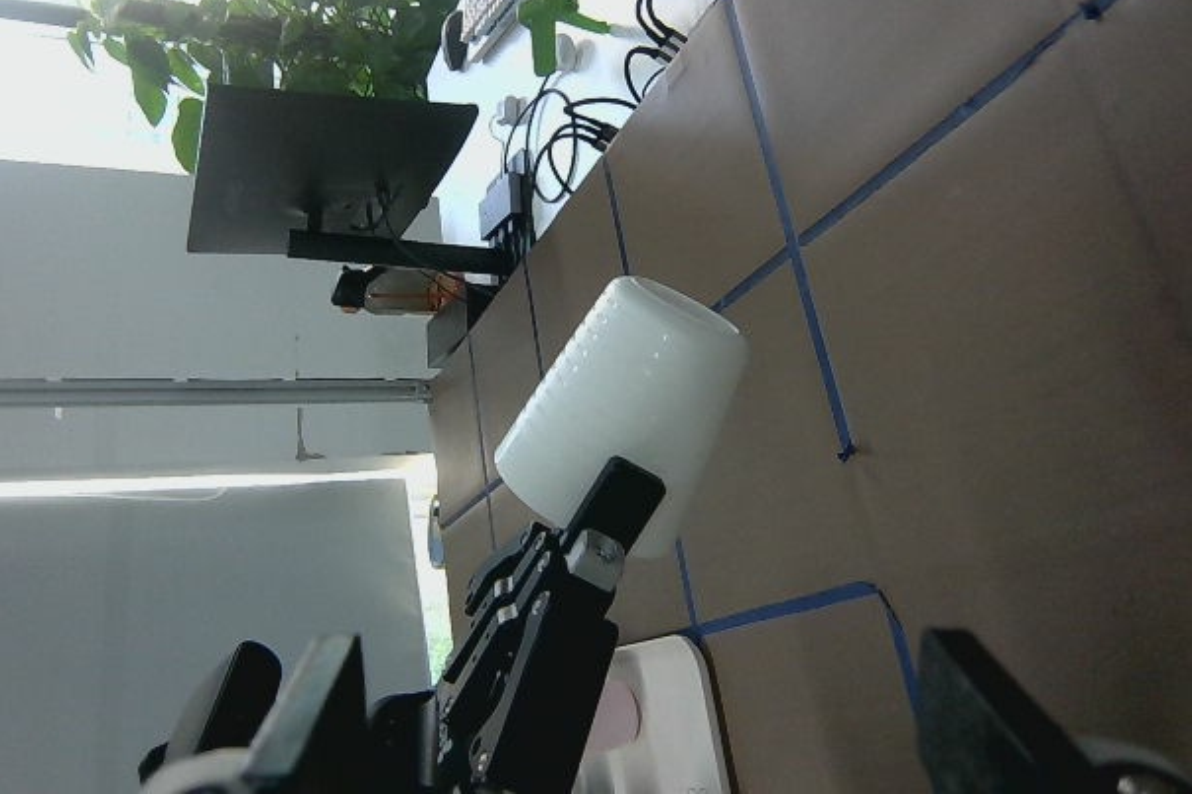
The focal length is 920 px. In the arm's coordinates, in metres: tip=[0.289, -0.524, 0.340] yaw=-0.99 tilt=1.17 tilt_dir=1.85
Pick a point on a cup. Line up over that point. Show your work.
Cup: at (623, 398)
Spot straight below the gripper: right of the image
Gap right in the image: about -0.132 m
Gap up in the image: about 0.057 m
Image right, in the arm's axes = (cos(yaw), sin(yaw)) = (cos(-0.99), sin(-0.99)) = (0.549, -0.836)
Image up, in the arm's axes = (-sin(yaw), cos(yaw)) = (0.836, 0.549)
Move = gap right * image right + gap up * image up = -0.132 * (0.549, -0.836) + 0.057 * (0.836, 0.549) = (-0.025, 0.142) m
New position = tip + move = (0.289, -0.524) + (-0.025, 0.142) = (0.264, -0.382) m
Length of the move = sqrt((-0.025)^2 + 0.142^2) = 0.144 m
Lined up already (within 0.02 m)? 0.144 >= 0.02, so no
